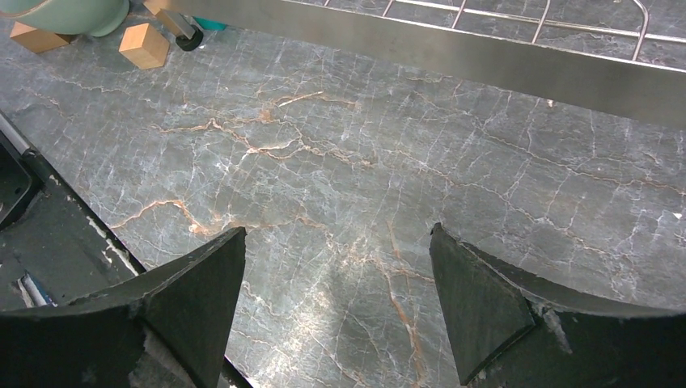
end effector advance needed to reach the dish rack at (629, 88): 23 mm
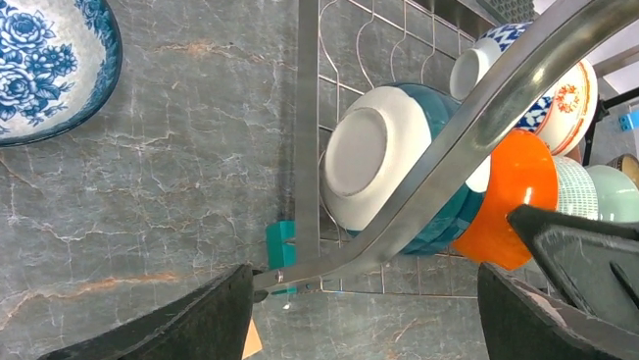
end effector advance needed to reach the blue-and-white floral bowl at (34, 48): 143 mm
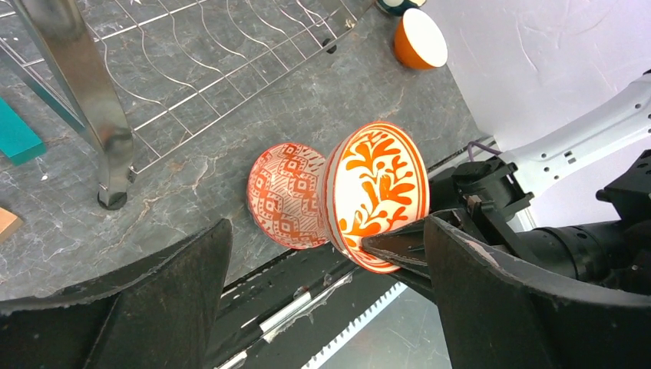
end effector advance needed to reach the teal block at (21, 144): 113 mm
